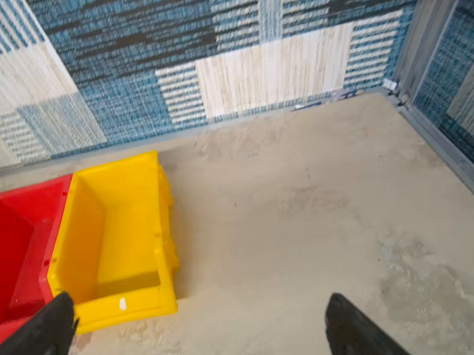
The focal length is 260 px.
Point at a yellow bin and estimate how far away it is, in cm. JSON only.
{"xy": [114, 263], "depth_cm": 33.9}
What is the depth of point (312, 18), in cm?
39.3
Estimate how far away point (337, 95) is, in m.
0.474
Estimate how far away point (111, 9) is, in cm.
37.3
